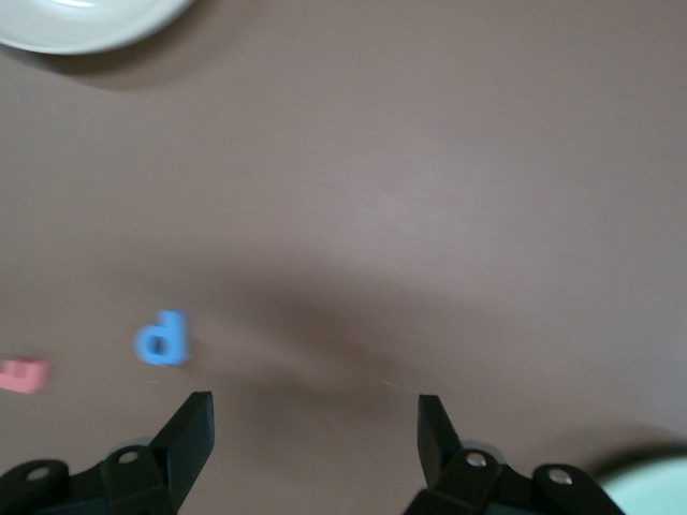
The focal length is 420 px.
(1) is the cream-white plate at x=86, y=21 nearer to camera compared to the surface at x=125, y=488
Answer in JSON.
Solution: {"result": false}
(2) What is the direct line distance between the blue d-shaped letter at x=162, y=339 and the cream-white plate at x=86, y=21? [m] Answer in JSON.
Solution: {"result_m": 0.199}
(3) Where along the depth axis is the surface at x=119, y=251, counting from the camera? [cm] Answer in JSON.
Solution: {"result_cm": 26.0}
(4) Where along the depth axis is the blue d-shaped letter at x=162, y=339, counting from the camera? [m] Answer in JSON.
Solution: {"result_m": 0.258}
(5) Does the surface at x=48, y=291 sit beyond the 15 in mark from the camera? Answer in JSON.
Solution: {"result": false}
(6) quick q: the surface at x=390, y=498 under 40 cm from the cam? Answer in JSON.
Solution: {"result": true}
